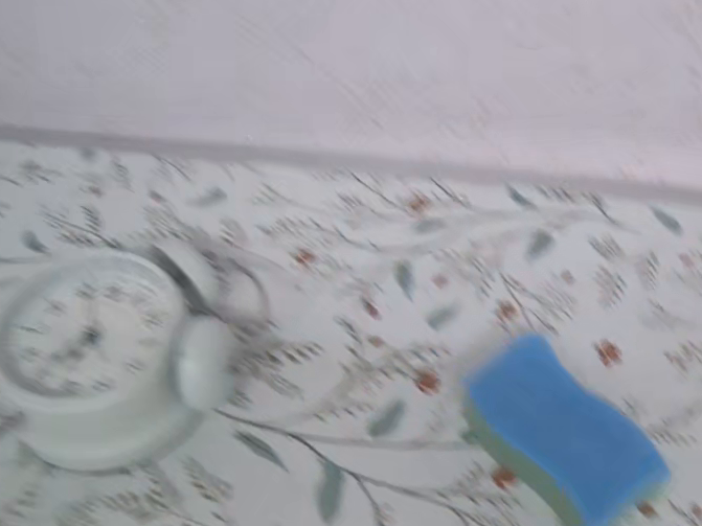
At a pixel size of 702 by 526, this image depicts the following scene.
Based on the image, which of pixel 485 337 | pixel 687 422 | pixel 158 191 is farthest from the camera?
pixel 158 191

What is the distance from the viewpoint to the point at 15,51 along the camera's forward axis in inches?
23.09

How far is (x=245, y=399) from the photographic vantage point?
0.427 metres

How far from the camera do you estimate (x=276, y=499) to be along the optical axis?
38.2 cm

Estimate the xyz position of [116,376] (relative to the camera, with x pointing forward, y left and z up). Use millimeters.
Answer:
(386, 121, -59)

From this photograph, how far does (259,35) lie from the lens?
0.535 m

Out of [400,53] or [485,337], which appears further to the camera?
[400,53]

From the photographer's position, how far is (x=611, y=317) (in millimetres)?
449

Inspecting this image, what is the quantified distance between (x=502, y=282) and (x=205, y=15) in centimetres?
26.8

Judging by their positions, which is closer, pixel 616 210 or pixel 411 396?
pixel 411 396

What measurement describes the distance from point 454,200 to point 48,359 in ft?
0.942

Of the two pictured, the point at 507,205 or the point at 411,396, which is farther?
the point at 507,205

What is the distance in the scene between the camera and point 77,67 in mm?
585

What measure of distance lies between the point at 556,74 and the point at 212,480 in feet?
1.134

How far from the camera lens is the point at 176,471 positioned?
399 mm

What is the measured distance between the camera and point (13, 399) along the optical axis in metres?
0.378

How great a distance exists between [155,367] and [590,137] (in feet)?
1.151

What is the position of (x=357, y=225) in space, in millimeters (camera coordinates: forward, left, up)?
(519, -7, 22)

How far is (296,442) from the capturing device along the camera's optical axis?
40.5cm

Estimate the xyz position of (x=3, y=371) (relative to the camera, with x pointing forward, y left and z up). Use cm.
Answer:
(38.9, 17.7, -5.6)

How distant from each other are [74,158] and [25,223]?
0.226 feet

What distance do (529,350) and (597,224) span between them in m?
0.152

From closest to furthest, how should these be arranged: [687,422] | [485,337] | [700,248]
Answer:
1. [687,422]
2. [485,337]
3. [700,248]
